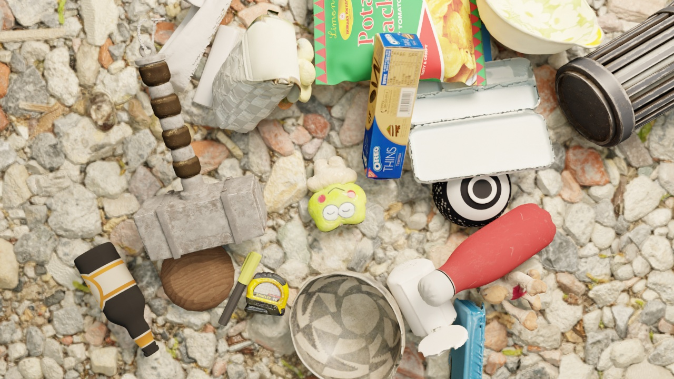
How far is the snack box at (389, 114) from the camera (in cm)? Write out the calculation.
Endpoints: (400, 33), (385, 178)
Physical size ≈ 20.8 cm
Size in pixels = √((400 − 385)² + (178 − 33)²) = 146 px
Focal length ≈ 480 px
Distance = focal length × physical size ÷ size in pixels = 480 × 20.8 ÷ 146 = 68.4 cm
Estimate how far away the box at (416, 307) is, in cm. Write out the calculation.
Endpoints: (404, 262), (447, 350)
Physical size ≈ 14.1 cm
Size in pixels = √((447 − 404)² + (350 − 262)²) = 98 px
Distance = focal length × physical size ÷ size in pixels = 480 × 14.1 ÷ 98 = 69.1 cm
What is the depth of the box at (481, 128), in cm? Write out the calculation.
Endpoints: (409, 144), (546, 124)
Physical size ≈ 20.9 cm
Size in pixels = √((546 − 409)² + (144 − 124)²) = 138 px
Distance = focal length × physical size ÷ size in pixels = 480 × 20.9 ÷ 138 = 72.7 cm
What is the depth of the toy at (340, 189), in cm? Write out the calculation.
Endpoints: (332, 156), (332, 230)
Physical size ≈ 11.5 cm
Size in pixels = 230 − 156 = 74 px
Distance = focal length × physical size ÷ size in pixels = 480 × 11.5 ÷ 74 = 74.6 cm
